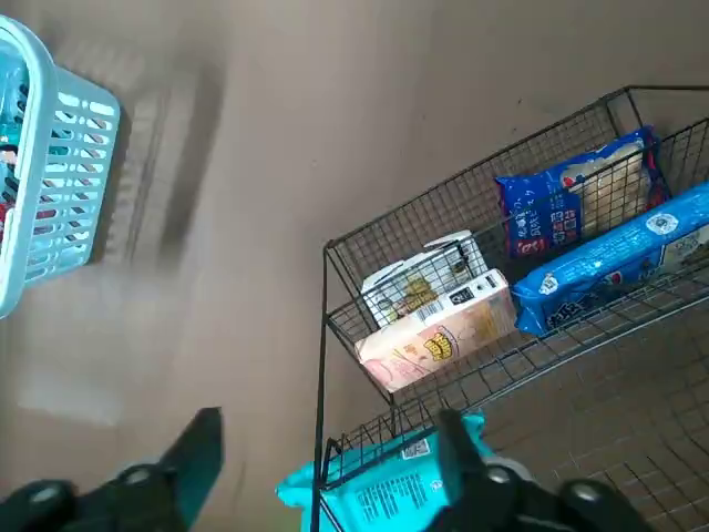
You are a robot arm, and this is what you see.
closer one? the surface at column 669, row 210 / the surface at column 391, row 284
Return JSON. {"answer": "surface at column 669, row 210"}
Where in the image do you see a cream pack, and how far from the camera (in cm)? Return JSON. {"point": [438, 334], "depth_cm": 40.4}
